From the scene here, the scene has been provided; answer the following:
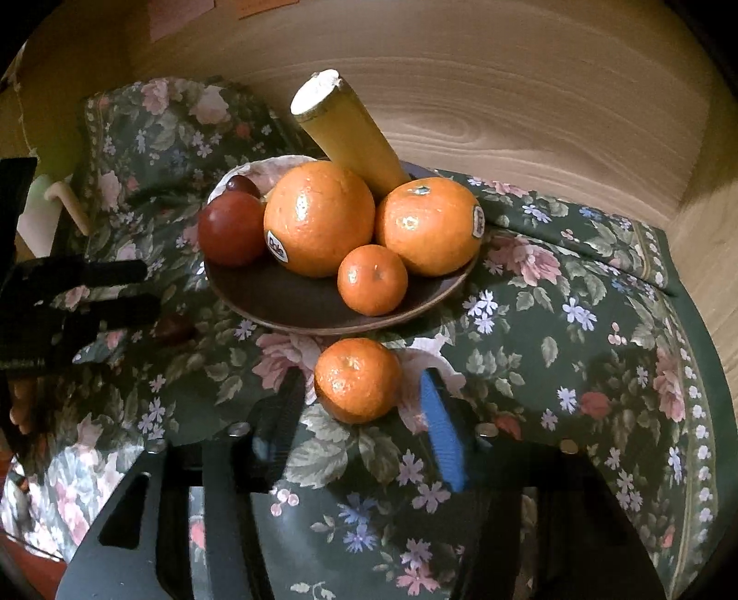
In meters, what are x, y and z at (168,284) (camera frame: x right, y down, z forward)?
(-0.152, -0.017, 0.188)

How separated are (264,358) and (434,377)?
89 mm

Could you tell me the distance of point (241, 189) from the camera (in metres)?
0.169

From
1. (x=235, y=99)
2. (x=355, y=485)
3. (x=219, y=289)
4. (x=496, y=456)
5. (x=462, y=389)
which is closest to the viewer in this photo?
(x=496, y=456)

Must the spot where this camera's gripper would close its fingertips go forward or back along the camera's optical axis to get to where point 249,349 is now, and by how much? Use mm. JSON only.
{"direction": "forward", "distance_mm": 21}

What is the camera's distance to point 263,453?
0.222ft

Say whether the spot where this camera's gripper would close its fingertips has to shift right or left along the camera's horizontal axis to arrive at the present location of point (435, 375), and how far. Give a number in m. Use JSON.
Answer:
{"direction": "right", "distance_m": 0.029}

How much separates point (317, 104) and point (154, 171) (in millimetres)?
232

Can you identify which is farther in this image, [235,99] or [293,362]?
[235,99]

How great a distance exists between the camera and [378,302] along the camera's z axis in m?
0.130

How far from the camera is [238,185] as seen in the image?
170mm

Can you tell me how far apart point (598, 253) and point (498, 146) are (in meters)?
0.138

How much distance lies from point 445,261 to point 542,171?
19.5 cm

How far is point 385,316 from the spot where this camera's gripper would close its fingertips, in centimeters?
3.4

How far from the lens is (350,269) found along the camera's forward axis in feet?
0.427

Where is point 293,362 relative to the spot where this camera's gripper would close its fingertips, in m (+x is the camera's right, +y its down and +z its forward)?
(-0.037, -0.007, 0.016)

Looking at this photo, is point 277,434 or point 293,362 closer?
point 277,434

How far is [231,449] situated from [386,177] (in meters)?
0.157

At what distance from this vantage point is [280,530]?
0.292 feet

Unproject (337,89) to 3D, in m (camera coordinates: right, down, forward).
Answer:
(-0.011, -0.103, 0.107)

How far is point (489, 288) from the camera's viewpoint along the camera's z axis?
0.163m

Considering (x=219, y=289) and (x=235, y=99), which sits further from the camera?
(x=235, y=99)

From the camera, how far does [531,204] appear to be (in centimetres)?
21.3

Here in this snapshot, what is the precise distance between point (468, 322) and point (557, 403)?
69mm

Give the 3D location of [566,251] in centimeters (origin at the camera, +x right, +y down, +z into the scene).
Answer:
(16.3, -4.3, 18.1)

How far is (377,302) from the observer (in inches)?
5.12

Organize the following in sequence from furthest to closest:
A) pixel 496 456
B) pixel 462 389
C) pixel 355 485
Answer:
pixel 462 389 > pixel 355 485 > pixel 496 456
